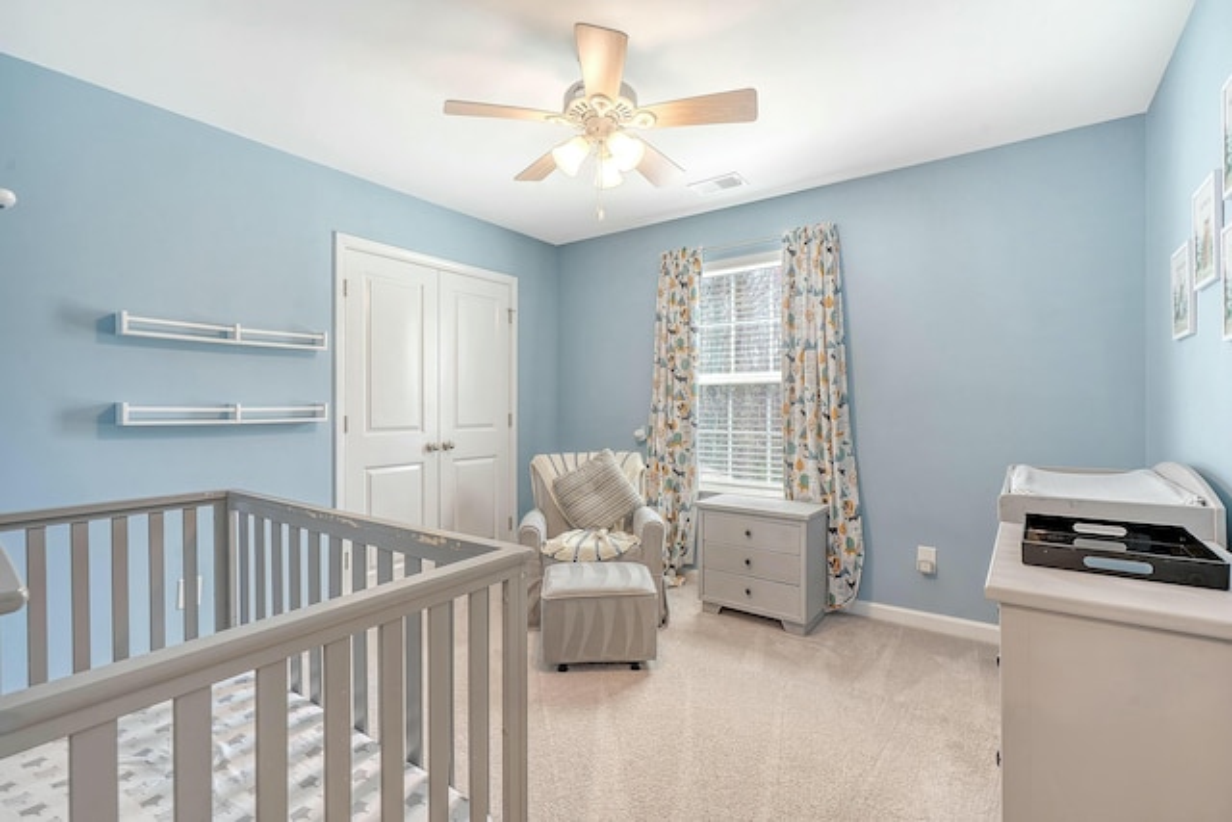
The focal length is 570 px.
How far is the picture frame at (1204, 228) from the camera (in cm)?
161.7
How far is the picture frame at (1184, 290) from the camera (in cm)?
185.9
